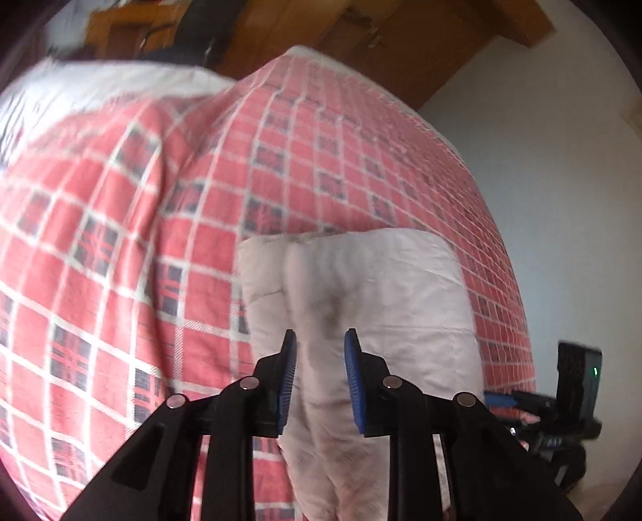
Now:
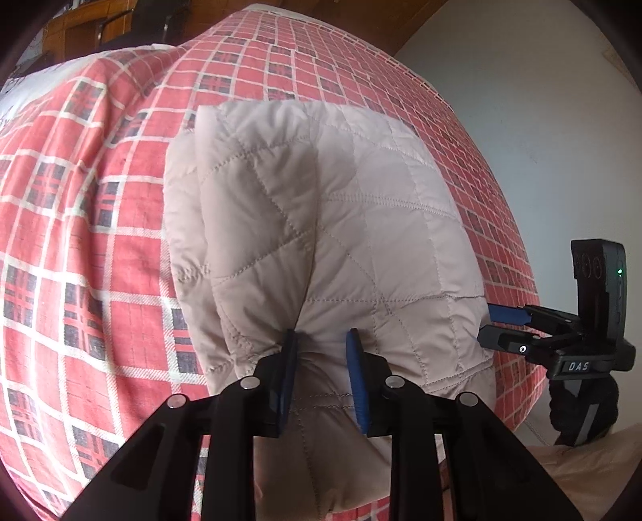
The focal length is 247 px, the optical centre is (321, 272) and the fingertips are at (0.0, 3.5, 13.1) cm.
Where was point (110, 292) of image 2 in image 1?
[182, 382]
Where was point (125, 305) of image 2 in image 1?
[199, 395]
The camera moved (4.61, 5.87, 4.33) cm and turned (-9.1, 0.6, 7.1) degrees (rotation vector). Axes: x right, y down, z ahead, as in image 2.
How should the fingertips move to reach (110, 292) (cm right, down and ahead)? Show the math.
In image 1: (182, 382)
Lens distortion: too large to triangulate
Estimated depth ≈ 12.3 cm
Right of the camera ≈ -14.6 cm
Down from the camera ≈ 1.4 cm
Offset = (right, down, depth) - fingertips = (-14.6, 1.4, 12.3) - (0.0, 3.5, 13.1) = (-14.6, -2.1, -0.8) cm
Between the fingers? no
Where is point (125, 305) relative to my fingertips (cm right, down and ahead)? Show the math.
In image 1: (199, 395)
Lens distortion: too large to triangulate
Estimated depth ≈ 12.7 cm
Right of the camera ≈ -13.2 cm
Down from the camera ≈ 2.2 cm
Offset = (right, down, depth) - fingertips = (-13.2, 2.2, 12.7) - (0.0, 3.5, 13.1) = (-13.2, -1.3, -0.4) cm
Between the fingers? no
